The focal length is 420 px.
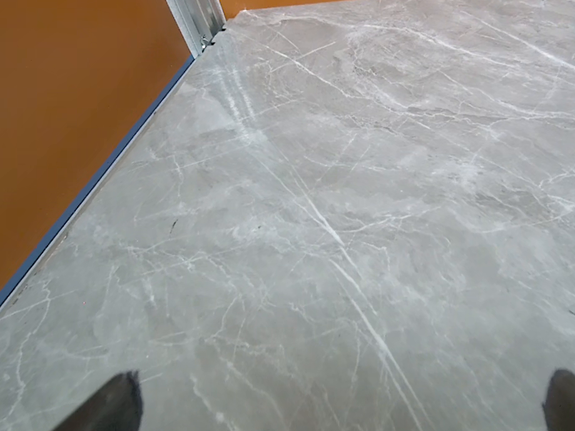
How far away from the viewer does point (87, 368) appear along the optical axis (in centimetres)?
22.7

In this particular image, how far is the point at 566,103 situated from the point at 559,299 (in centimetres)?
13.0

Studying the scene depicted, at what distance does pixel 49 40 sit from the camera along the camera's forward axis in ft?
1.151

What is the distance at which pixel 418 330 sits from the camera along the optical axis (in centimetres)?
18.4

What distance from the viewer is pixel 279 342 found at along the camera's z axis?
0.202 metres

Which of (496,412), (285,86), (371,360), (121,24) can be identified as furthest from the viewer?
(121,24)

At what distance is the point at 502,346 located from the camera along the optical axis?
0.554ft

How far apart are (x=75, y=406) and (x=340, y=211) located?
0.489ft

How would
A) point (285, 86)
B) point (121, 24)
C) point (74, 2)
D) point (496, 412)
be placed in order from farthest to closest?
point (121, 24), point (74, 2), point (285, 86), point (496, 412)

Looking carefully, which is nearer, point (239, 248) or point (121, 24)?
point (239, 248)

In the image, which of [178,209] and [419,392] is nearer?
[419,392]

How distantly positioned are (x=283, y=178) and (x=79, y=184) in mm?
211

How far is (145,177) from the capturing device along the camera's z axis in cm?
31.0

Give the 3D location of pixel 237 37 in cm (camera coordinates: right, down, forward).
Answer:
(-4.9, -16.8, 41.6)

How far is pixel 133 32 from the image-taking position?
42.5cm

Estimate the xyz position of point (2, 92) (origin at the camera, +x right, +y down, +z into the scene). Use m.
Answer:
(-0.201, -0.085, 0.325)

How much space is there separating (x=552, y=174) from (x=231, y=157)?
20.2 cm

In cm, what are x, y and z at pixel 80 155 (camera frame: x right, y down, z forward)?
(-17.4, -5.1, 38.7)

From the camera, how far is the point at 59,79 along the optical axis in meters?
0.362

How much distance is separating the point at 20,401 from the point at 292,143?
187 millimetres

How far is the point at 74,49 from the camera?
1.218 ft

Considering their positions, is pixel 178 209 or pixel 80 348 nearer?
pixel 80 348

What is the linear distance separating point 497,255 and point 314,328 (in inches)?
3.62
